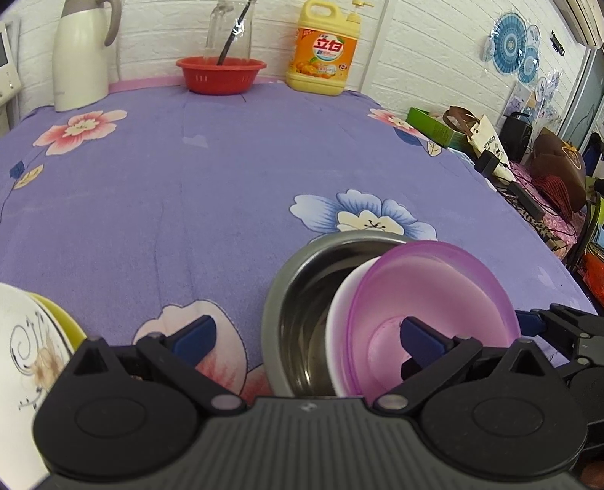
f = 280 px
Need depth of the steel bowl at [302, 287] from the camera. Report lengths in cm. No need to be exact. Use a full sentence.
From where the picture was taken, the steel bowl at [302, 287] is about 14 centimeters away.

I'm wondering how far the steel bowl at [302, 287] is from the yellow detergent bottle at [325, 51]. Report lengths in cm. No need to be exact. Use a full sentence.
The vector from the yellow detergent bottle at [325, 51] to the steel bowl at [302, 287] has a length of 60 centimeters.

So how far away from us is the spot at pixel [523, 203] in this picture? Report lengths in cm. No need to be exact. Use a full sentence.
Relative to the camera, the spot at pixel [523, 203] sits at a depth of 63 centimeters.

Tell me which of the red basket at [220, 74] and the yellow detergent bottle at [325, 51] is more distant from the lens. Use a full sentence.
Between the red basket at [220, 74] and the yellow detergent bottle at [325, 51], the one lying at greater depth is the yellow detergent bottle.

